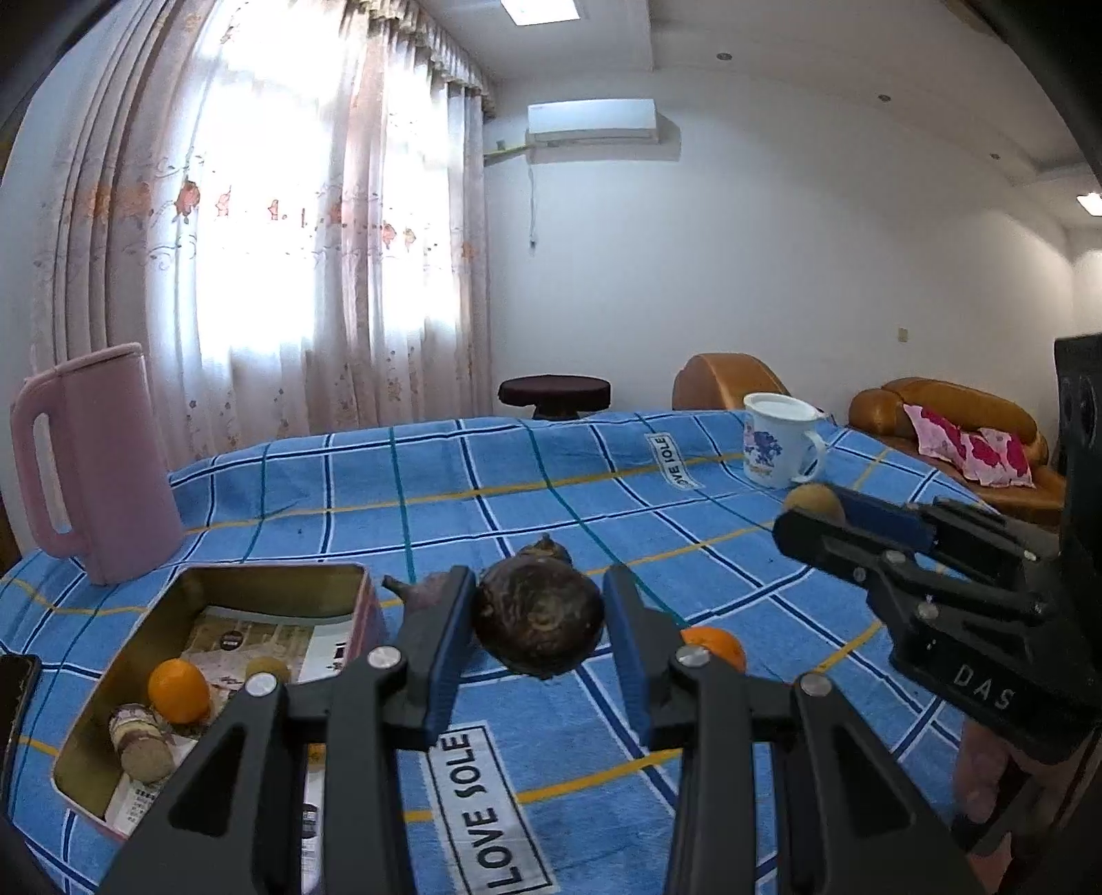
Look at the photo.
Let's figure out how wide the dark purple passion fruit at (x=539, y=624) is.
Options: 3.6 centimetres | 5.4 centimetres | 2.5 centimetres

3.6 centimetres

Which object has the greater depth, the open tin box at (x=207, y=586) or the blue checked tablecloth at (x=565, y=482)?
Options: the blue checked tablecloth | the open tin box

the blue checked tablecloth

